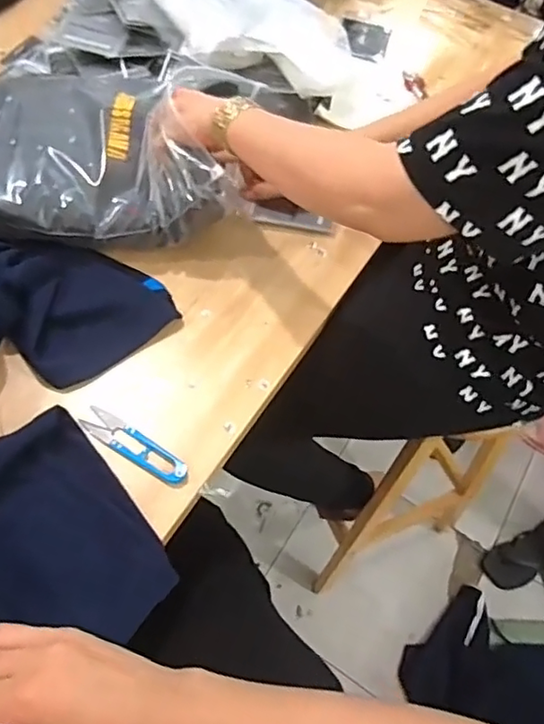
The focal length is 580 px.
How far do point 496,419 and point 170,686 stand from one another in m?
0.44

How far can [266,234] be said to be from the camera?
0.70 meters

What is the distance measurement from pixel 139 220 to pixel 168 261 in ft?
0.20

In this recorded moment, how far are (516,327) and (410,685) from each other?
908 mm

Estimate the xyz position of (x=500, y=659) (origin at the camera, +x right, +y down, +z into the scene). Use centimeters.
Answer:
(46.2, 60.2, 119.5)

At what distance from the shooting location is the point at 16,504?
499mm

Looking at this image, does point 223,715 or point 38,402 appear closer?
point 223,715

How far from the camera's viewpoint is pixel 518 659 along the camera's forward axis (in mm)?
1197

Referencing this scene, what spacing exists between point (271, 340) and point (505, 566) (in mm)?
948

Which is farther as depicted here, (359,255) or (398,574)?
(398,574)

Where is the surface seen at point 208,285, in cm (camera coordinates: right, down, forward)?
(-7.3, -8.8, 65.7)

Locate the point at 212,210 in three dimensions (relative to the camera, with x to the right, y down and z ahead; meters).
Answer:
(-0.066, -0.168, 0.635)

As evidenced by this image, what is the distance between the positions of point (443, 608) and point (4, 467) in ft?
3.38

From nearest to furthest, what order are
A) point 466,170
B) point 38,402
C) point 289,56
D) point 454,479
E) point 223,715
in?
point 223,715, point 466,170, point 38,402, point 289,56, point 454,479

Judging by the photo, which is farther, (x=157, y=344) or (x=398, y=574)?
(x=398, y=574)

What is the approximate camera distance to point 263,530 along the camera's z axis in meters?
1.29

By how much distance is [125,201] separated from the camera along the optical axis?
0.63 metres

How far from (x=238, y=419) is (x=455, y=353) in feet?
0.77

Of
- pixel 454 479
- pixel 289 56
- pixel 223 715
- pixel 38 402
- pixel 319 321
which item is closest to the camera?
pixel 223 715

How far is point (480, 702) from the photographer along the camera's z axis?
1.16m

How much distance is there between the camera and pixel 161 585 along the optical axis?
51.6cm

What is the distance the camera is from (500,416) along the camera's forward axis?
0.63 m

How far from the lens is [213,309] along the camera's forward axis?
641 millimetres
